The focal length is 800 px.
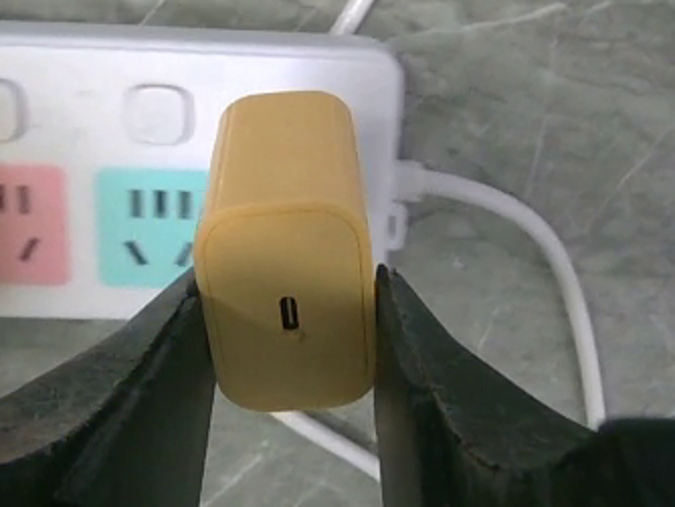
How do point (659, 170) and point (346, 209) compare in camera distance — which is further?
point (659, 170)

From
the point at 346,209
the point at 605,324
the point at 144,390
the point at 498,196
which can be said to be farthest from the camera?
the point at 605,324

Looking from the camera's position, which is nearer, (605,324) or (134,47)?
(134,47)

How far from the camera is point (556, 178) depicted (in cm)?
25.7

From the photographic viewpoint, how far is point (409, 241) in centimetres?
26.0

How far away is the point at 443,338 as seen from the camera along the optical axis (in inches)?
4.30

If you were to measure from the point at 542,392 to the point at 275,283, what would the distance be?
0.186 m

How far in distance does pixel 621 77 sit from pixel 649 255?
63 millimetres

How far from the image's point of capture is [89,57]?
18.9cm

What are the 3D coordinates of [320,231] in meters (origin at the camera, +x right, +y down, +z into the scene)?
(-0.003, -0.004, 0.121)

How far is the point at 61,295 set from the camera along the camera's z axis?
215mm

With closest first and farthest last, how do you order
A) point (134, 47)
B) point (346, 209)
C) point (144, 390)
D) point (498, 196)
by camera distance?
point (144, 390), point (346, 209), point (134, 47), point (498, 196)

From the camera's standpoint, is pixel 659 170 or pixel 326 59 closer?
pixel 326 59

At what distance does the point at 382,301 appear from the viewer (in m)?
0.129

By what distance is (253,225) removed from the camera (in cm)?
12.0

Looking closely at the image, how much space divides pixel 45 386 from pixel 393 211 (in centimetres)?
14.4

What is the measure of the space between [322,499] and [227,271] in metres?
0.192

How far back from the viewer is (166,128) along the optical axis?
198 mm

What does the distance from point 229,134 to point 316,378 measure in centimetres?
4.6

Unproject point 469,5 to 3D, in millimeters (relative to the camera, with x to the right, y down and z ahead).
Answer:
(39, -74, 233)

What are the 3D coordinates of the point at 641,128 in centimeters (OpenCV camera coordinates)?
(9.7, -4.0, 25.4)

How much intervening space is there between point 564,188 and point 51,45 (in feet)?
0.533

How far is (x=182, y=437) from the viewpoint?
11.9 centimetres
